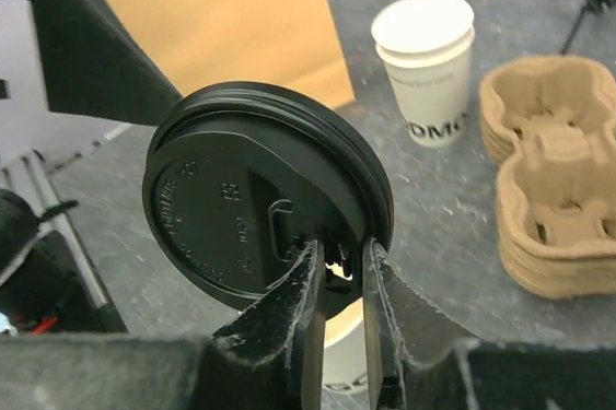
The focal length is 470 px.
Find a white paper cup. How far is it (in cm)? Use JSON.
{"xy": [421, 27], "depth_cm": 41.2}
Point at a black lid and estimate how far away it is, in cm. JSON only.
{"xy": [266, 178], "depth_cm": 13.5}
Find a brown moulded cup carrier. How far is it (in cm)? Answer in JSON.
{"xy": [589, 211], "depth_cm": 35.2}
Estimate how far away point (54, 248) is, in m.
0.520
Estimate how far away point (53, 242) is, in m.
0.528
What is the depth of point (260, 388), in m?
0.046
